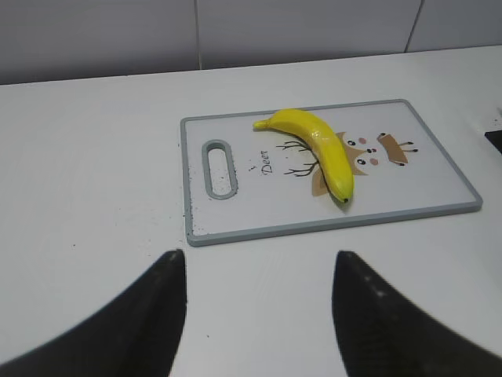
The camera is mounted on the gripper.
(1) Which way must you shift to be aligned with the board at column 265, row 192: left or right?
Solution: I'd say right.
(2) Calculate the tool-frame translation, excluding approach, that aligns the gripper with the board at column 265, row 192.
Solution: Move the gripper 1.1 centimeters to the right and 11.9 centimeters down.
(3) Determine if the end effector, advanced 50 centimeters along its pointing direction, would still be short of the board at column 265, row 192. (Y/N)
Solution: N
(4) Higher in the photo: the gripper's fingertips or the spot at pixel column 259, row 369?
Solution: The gripper's fingertips are higher in the photo.
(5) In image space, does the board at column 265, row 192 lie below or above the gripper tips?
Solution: In the frame, the board at column 265, row 192 is above the gripper tips.
